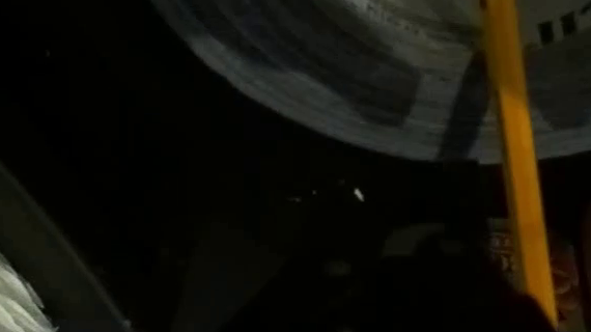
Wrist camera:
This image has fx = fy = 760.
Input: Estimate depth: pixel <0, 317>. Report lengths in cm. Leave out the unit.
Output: 27.6
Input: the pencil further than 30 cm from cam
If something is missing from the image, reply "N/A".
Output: No
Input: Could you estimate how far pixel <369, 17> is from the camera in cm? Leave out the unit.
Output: 16.8
